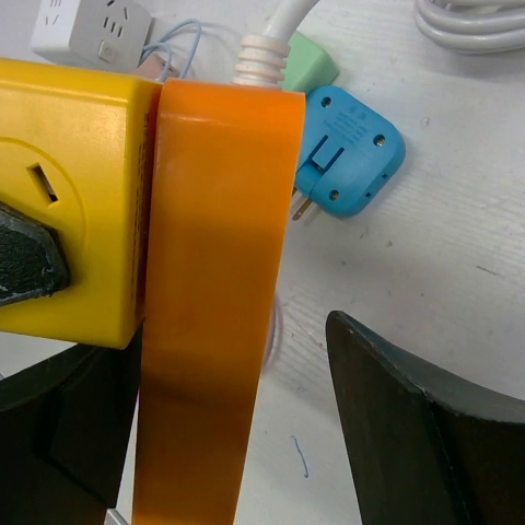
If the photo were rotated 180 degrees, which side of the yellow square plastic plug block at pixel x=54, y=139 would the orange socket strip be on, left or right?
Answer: left
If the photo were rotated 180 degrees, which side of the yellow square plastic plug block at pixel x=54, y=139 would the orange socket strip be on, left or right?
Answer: left
